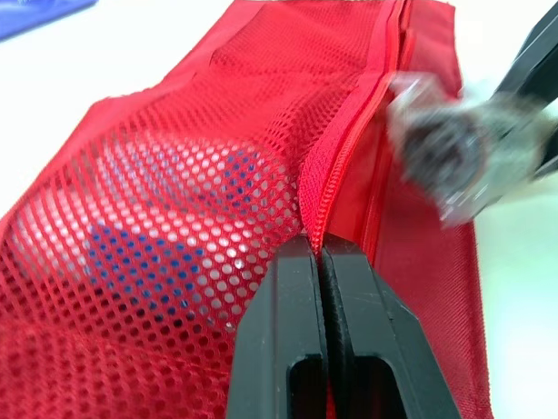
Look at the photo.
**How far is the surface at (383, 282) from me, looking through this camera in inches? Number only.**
2.7

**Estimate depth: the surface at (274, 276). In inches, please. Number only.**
2.7

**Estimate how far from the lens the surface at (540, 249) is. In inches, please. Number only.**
4.7

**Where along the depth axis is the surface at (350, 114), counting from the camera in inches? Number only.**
5.0

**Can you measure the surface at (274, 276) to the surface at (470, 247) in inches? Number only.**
3.4

